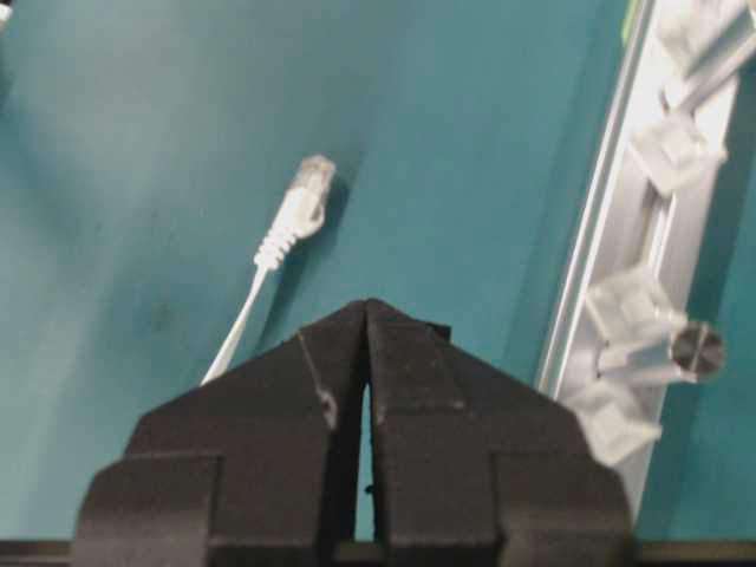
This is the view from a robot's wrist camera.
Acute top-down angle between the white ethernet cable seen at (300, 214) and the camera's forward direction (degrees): 20°
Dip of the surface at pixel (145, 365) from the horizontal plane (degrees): 0°
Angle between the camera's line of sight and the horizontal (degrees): 78°
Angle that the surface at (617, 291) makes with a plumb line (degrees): 75°
